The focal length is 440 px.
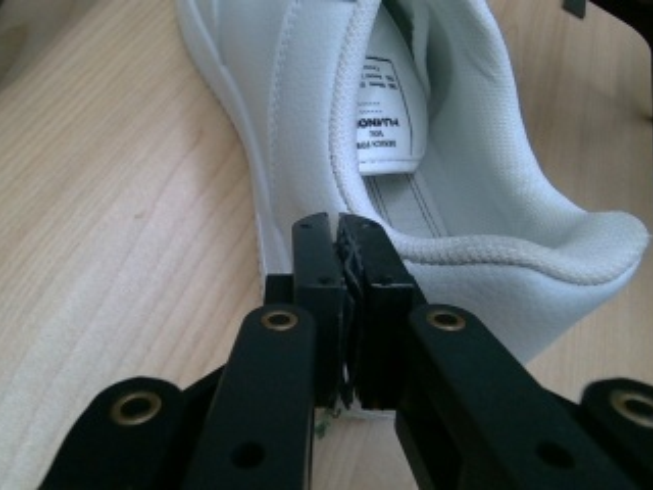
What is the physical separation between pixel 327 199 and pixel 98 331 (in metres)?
0.093

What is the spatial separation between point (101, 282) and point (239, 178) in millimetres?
74

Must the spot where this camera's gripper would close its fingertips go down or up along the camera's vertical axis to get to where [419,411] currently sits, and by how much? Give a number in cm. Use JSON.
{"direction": "down", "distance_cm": 2.7}

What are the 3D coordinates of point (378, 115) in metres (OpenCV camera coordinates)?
(0.020, -0.050, 0.172)

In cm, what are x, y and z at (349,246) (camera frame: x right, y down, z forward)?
(0.5, 0.0, 9.9)

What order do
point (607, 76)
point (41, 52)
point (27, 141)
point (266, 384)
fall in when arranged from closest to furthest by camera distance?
1. point (266, 384)
2. point (27, 141)
3. point (41, 52)
4. point (607, 76)

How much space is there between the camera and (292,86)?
0.133 meters

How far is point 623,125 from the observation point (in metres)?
0.331

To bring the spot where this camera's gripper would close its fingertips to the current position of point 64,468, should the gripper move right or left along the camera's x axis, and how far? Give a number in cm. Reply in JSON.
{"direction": "left", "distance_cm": 3.0}

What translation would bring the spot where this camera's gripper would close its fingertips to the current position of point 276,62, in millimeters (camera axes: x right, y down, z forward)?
(-16, -59, 26)

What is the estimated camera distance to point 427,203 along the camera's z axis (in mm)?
190

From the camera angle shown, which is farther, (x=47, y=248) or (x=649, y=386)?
(x=47, y=248)

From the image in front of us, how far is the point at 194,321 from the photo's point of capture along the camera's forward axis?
0.534 ft

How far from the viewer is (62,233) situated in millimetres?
159

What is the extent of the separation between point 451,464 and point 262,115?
123 mm

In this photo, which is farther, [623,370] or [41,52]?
[623,370]

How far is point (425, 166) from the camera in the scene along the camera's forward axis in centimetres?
19.0

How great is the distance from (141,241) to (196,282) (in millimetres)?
27

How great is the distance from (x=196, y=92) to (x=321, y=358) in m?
0.170

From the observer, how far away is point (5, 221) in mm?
153

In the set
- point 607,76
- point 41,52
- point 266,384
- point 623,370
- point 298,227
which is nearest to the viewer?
point 266,384

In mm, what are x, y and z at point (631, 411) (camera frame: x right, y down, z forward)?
(40, 22, 62)

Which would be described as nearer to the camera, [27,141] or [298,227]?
[298,227]

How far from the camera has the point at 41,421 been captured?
132mm

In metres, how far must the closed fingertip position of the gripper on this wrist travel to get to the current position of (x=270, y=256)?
0.064

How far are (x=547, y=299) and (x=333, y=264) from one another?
5.2 cm

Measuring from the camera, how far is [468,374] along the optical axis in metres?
0.063
